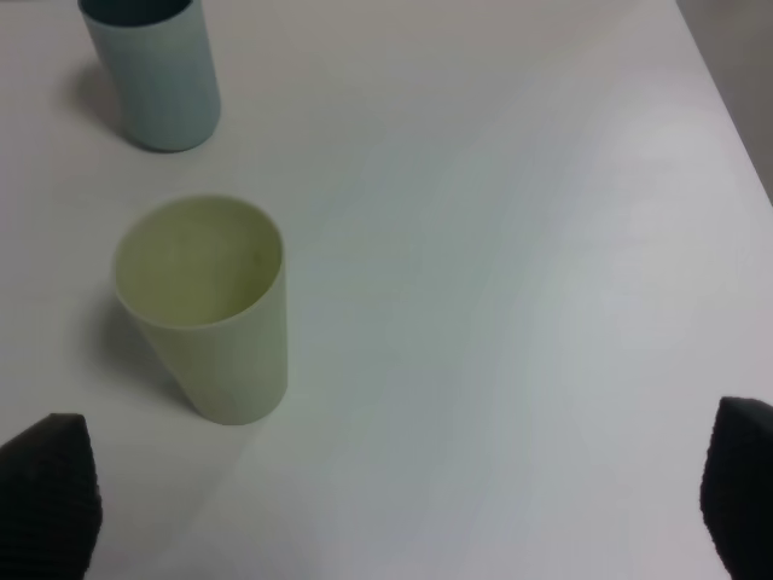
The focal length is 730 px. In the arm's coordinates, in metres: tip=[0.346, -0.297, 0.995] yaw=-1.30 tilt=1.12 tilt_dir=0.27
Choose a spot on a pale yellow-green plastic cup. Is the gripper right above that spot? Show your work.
Pale yellow-green plastic cup: pixel (199, 265)
Going straight down, the gripper lands: below the image
Offset right in the image ≈ -0.087 m
Offset up in the image ≈ 0.196 m
Image right, in the arm's axes = (cos(yaw), sin(yaw)) = (cos(-1.30), sin(-1.30)) = (0.267, -0.964)
Image up, in the arm's axes = (-sin(yaw), cos(yaw)) = (0.964, 0.267)
Move = offset right × image right + offset up × image up = -0.087 × (0.267, -0.964) + 0.196 × (0.964, 0.267) = (0.166, 0.136) m
Target = tip + move = (0.346, -0.297) + (0.166, 0.136) = (0.512, -0.161) m
Distance to move = √(0.166² + 0.136²) = 0.215 m
Lined up (within 0.02 m)? 0.215 ≥ 0.02, so no
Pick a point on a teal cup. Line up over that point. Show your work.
Teal cup: pixel (151, 42)
Going straight down, the gripper lands: below the image
Offset right in the image ≈ -0.129 m
Offset up in the image ≈ 0.337 m
Image right, in the arm's axes = (cos(yaw), sin(yaw)) = (cos(-1.30), sin(-1.30)) = (0.267, -0.964)
Image up, in the arm's axes = (-sin(yaw), cos(yaw)) = (0.964, 0.267)
Move = offset right × image right + offset up × image up = -0.129 × (0.267, -0.964) + 0.337 × (0.964, 0.267) = (0.290, 0.214) m
Target = tip + move = (0.346, -0.297) + (0.290, 0.214) = (0.636, -0.083) m
Distance to move = √(0.290² + 0.214²) = 0.360 m
Lined up already (within 0.02 m)? 0.360 ≥ 0.02, so no
